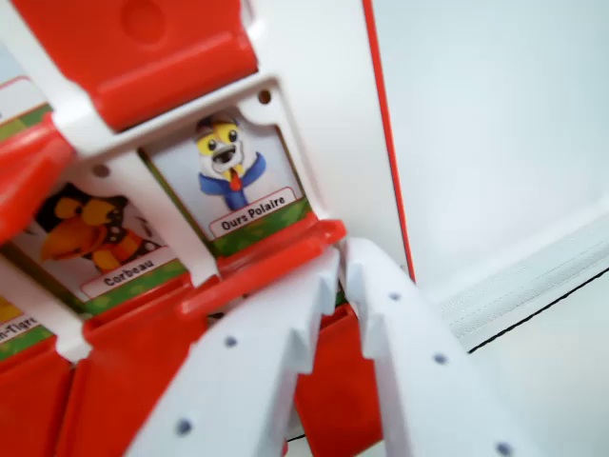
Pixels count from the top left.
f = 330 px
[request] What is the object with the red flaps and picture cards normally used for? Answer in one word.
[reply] Playing
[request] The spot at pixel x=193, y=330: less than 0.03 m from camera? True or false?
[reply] False
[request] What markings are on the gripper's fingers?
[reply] Small dark dots
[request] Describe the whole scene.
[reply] A pale gripper reaches in from the bottom towards a white and red board with hinged flaps. Behind some of the flaps are cards with cartoon animals and French names. A plain pale surface fills the right side of the view.
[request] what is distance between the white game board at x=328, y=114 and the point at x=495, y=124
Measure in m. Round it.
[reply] 0.07
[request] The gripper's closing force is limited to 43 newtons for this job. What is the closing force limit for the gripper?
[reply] 43 newtons
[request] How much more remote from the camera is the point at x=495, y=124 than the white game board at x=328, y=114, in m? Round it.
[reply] 0.04
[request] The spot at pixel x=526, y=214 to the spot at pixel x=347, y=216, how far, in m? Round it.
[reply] 0.08
